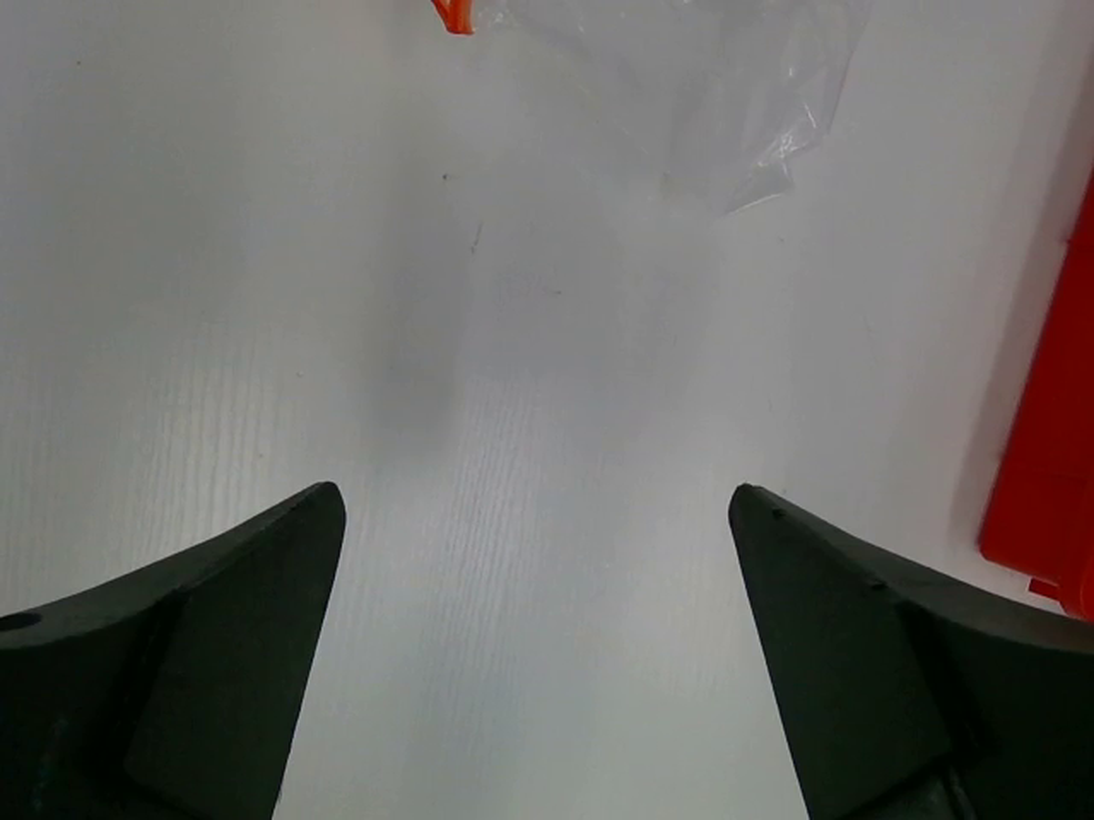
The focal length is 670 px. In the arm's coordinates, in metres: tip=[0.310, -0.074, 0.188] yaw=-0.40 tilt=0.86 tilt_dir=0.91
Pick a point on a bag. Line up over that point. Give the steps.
Bag: pixel (754, 87)
Where the gripper would land: (440, 438)
Offset right in the picture ≈ 0.165 m
Offset up in the picture ≈ 0.187 m
Picture right, in the arm's axes = (cos(yaw), sin(yaw)) = (cos(-0.40), sin(-0.40)) = (0.921, -0.389)
Picture up, in the arm's axes = (-sin(yaw), cos(yaw)) = (0.389, 0.921)
Move = offset right × picture right + offset up × picture up = 0.165 × (0.921, -0.389) + 0.187 × (0.389, 0.921) = (0.225, 0.108) m
New position = tip + move = (0.310, -0.074) + (0.225, 0.108) = (0.535, 0.034) m
Length of the move = √(0.225² + 0.108²) = 0.250 m
Lined up to begin with (within 0.02 m)? 0.250 ≥ 0.02, so no
